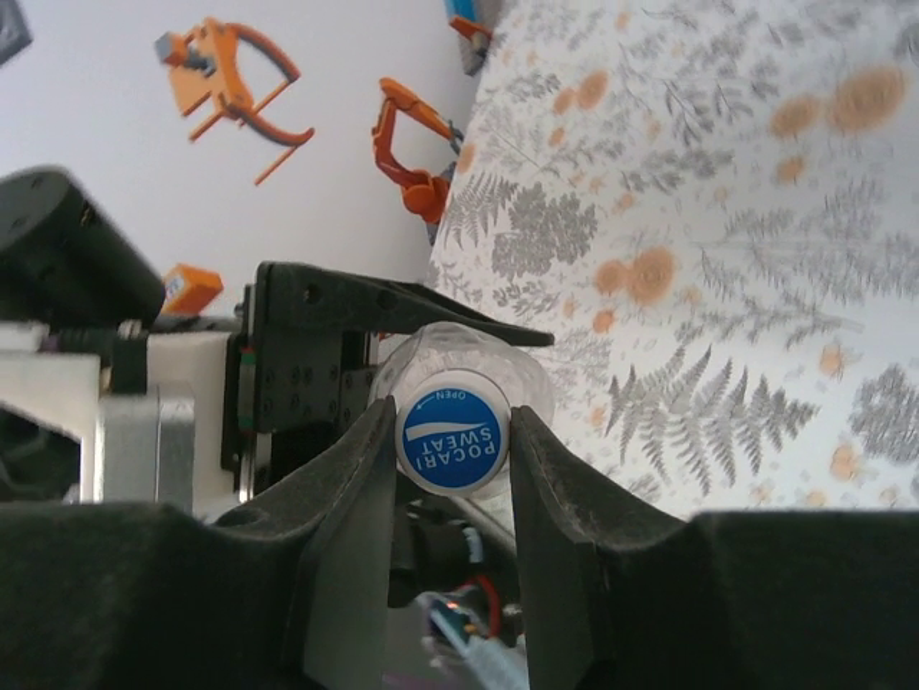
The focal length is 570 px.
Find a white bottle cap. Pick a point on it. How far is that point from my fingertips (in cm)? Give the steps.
Where the fingertips would meet: at (455, 415), depth ≈ 14.9 cm
White bottle cap: at (454, 420), depth ≈ 13.7 cm
Forward = object depth - fingertip depth = 13.7 - 14.9 = -1.2 cm
Right of the fingertips ≈ 0.0 cm
Down from the fingertips ≈ 0.0 cm
Total distance = √(forward² + right² + down²) = √((-1.2)² + 0.0² + 0.0²) = 1.2 cm
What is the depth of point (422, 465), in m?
0.138
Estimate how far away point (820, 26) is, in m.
0.374
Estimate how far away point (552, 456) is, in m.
0.104
